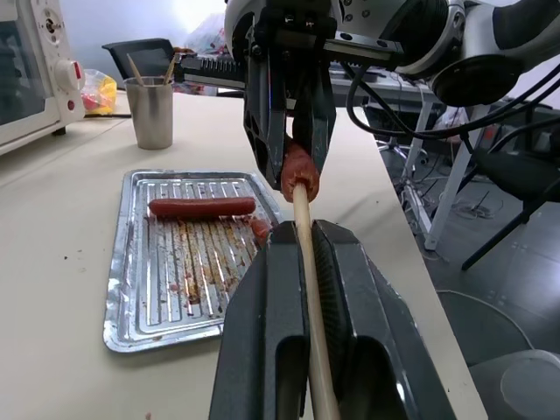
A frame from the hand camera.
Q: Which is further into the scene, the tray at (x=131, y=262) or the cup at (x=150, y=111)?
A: the cup
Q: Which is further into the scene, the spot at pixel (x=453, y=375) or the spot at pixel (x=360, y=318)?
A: the spot at pixel (x=453, y=375)
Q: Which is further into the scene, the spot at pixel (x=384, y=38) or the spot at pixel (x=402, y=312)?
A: the spot at pixel (x=384, y=38)
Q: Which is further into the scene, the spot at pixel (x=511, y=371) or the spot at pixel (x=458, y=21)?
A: the spot at pixel (x=511, y=371)
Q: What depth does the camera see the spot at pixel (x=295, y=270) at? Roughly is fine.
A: 0.07 m
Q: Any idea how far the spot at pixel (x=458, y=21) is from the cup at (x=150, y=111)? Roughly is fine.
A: 0.37 m
